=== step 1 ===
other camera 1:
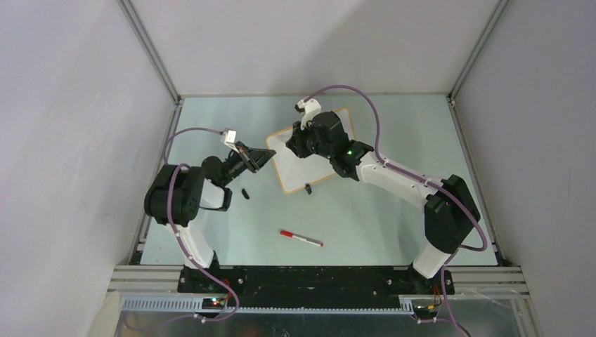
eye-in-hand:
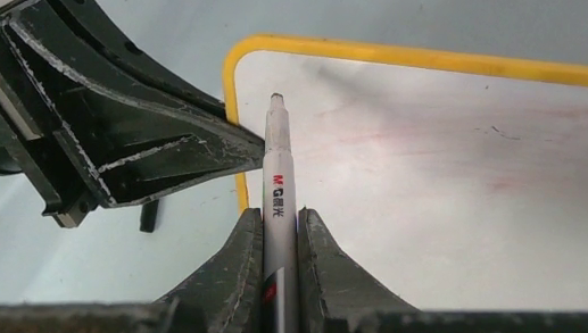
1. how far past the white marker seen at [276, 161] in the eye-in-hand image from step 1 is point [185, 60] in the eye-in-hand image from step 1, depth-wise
10.8 inches
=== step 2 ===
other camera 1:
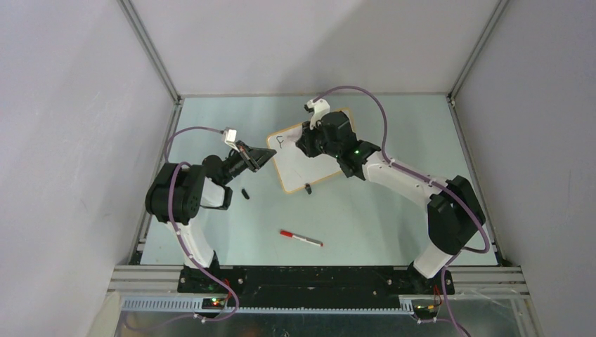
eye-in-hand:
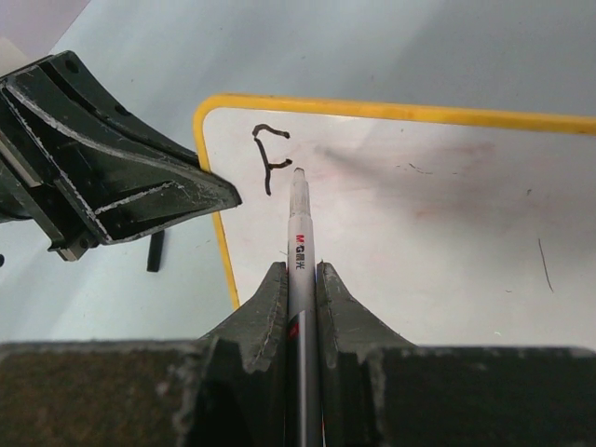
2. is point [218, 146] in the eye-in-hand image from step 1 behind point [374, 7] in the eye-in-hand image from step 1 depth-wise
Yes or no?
no
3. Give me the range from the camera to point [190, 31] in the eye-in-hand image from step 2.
18.0 inches
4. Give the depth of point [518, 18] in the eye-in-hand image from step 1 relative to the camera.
14.0 inches
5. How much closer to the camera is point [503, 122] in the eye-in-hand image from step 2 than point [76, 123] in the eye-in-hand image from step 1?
2.1 inches
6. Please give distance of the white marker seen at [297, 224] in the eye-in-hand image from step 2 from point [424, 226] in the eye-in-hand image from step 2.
3.3 inches
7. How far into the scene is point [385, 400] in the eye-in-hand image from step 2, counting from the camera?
1.3 inches
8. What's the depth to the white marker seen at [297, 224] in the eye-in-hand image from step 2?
5.9 inches
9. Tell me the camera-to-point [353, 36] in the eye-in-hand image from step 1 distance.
15.3 inches
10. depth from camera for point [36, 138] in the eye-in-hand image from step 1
8.0 inches
